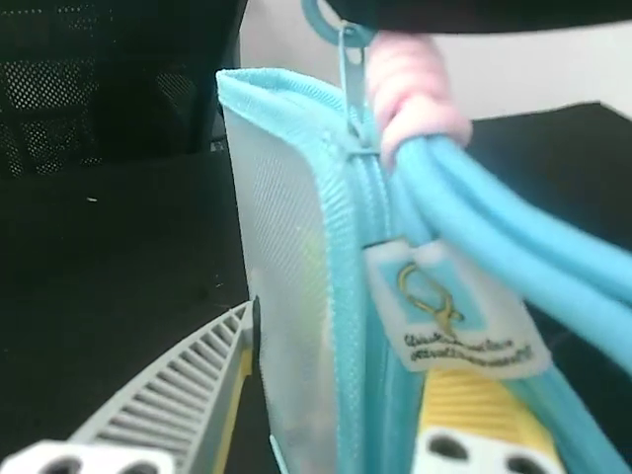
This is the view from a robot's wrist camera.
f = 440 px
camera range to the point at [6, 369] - 10.3 in
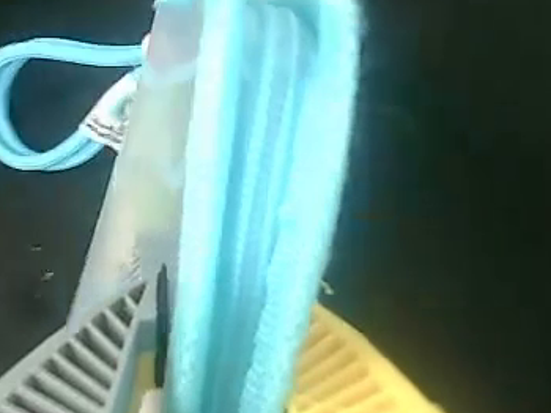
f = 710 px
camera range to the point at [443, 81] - 10.1 in
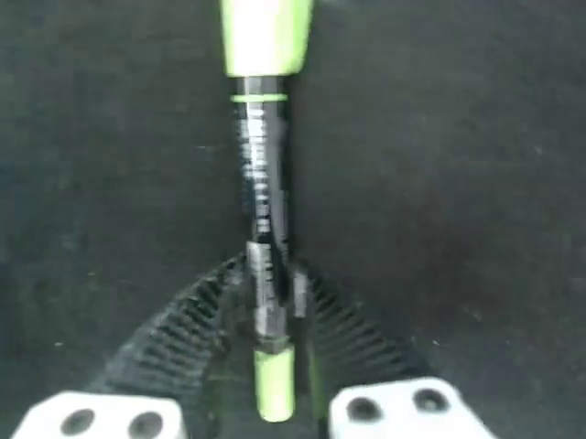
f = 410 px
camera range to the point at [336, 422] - 3.0 in
